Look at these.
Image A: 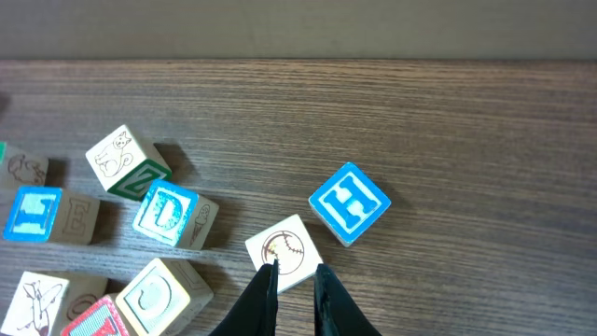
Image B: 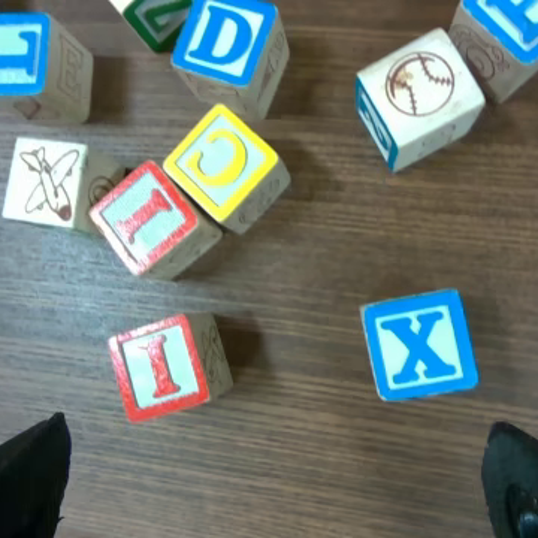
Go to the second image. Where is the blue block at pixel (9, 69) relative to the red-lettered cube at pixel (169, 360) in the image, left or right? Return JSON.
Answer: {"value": "left"}
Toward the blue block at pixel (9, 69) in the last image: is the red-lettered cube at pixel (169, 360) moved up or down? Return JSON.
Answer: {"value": "up"}
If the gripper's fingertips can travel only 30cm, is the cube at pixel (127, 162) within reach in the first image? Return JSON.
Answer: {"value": true}
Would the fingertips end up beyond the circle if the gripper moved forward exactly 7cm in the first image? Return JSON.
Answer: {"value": true}
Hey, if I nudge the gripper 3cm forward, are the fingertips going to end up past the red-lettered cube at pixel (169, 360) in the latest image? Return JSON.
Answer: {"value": false}
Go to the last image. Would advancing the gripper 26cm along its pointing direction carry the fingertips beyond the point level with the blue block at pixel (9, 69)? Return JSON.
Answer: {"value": true}
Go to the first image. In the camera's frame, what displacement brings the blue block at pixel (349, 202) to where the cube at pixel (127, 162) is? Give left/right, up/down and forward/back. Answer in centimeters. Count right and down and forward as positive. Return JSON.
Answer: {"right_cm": -12.2, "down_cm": -2.0, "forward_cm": 2.2}
